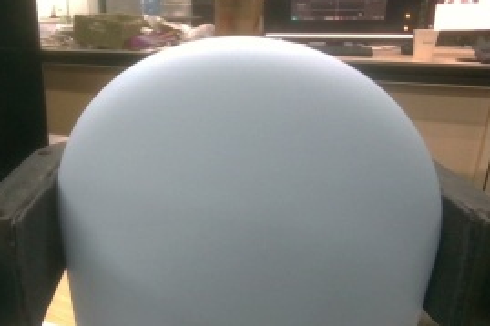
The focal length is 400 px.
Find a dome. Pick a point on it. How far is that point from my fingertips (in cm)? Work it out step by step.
Where the fingertips would meet: pixel (220, 167), depth ~ 11.2 cm
Dome: pixel (250, 210), depth ~ 6.7 cm
Forward = object depth - fingertip depth = 6.7 - 11.2 = -4.5 cm
Right of the fingertips ~ 0.2 cm
Down from the fingertips ~ 0.4 cm
Total distance = sqrt(forward**2 + right**2 + down**2) = sqrt((-4.5)**2 + 0.2**2 + 0.4**2) = 4.5 cm
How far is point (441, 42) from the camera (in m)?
1.537
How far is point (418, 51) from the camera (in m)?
1.342
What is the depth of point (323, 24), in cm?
165.0
